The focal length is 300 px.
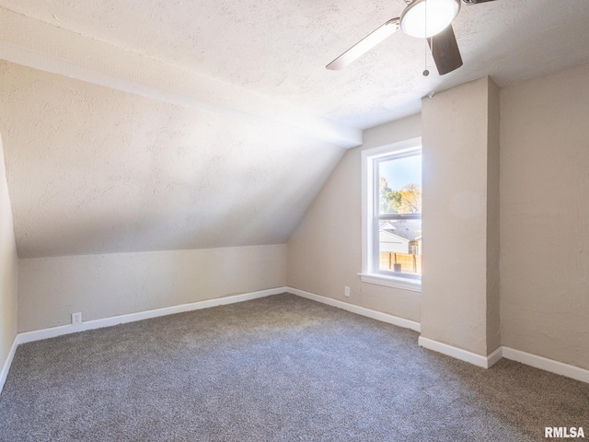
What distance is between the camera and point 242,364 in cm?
244

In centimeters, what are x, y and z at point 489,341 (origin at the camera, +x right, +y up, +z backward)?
(156, -96, -238)

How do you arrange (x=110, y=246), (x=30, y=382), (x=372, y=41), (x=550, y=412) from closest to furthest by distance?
1. (x=372, y=41)
2. (x=550, y=412)
3. (x=30, y=382)
4. (x=110, y=246)

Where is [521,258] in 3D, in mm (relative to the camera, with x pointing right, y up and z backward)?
(1864, -306, -2445)

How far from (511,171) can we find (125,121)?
312 cm

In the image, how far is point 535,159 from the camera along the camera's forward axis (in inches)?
93.7

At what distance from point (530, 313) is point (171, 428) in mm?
2725

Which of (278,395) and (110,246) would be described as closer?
(278,395)

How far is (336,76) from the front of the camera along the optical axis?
234 cm

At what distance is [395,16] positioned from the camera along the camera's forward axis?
1.68 metres

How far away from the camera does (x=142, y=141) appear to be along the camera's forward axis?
2.45 metres

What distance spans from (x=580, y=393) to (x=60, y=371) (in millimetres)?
3735

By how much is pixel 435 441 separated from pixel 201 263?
3270 mm

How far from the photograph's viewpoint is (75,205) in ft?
8.76

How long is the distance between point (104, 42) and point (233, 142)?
1.22 metres

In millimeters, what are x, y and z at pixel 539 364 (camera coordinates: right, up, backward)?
(1919, -1120, -2328)

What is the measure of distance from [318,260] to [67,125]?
3.19 meters

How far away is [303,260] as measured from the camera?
4.58 metres

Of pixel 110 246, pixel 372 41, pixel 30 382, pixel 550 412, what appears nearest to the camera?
pixel 372 41

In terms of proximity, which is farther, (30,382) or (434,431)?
(30,382)

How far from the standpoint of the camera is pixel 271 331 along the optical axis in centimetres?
319

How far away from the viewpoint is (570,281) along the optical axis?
2.22 m

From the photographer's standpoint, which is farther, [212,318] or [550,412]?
[212,318]
